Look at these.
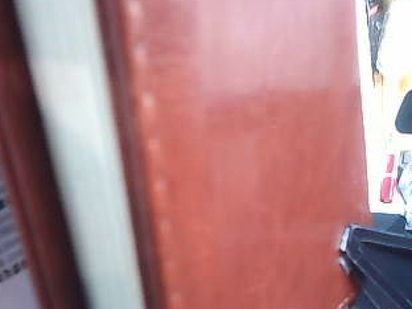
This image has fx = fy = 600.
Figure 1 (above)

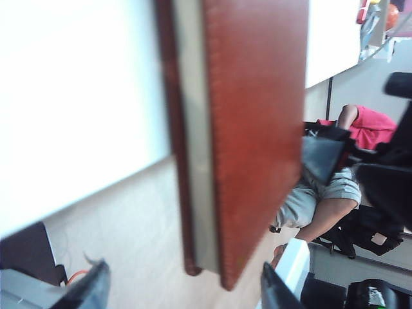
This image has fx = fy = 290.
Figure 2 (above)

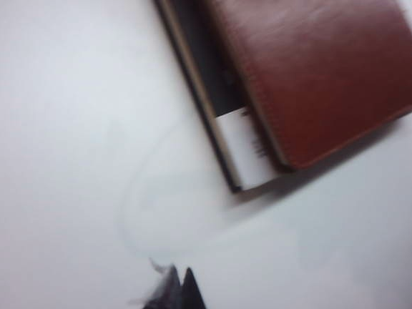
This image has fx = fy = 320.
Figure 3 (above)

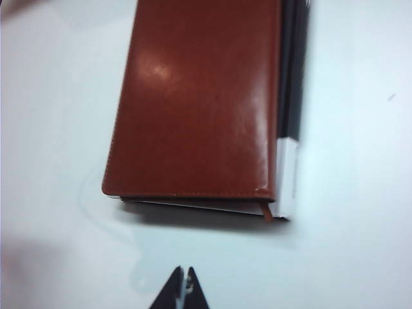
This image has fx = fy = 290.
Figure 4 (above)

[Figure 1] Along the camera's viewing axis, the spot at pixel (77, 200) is sixty-six millimetres out.
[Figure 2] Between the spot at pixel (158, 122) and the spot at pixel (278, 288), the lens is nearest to the spot at pixel (278, 288).
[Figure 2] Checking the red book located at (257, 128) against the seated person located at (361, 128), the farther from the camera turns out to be the seated person.
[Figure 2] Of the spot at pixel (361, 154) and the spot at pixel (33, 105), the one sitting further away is the spot at pixel (361, 154).
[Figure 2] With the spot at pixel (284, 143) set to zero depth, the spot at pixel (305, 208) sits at one thousand two hundred ninety-eight millimetres.
